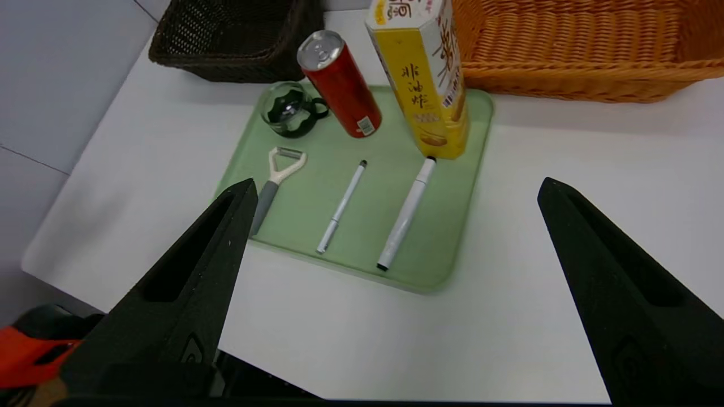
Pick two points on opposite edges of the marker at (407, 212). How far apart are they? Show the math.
Real size ≈ 15.2 cm
Opposite edges: (381, 269), (433, 157)
Apparent size = √((433 − 381)² + (269 − 157)²) = 123 px
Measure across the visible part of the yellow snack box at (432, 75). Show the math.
Real size ≈ 6.5 cm
Opposite edges: (390, 83), (461, 71)
Apparent size = √((461 − 390)² + (83 − 71)²) = 72 px
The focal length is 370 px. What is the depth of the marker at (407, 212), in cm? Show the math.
Distance = focal length × real size / apparent size = 370 × 15.2 / 123 = 45.7 cm
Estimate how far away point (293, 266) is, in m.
0.47
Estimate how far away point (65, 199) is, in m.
0.68
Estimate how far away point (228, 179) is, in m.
0.56
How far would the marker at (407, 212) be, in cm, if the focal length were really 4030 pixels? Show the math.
Distance = focal length × real size / apparent size = 4030 × 15.2 / 123 = 498.0 cm
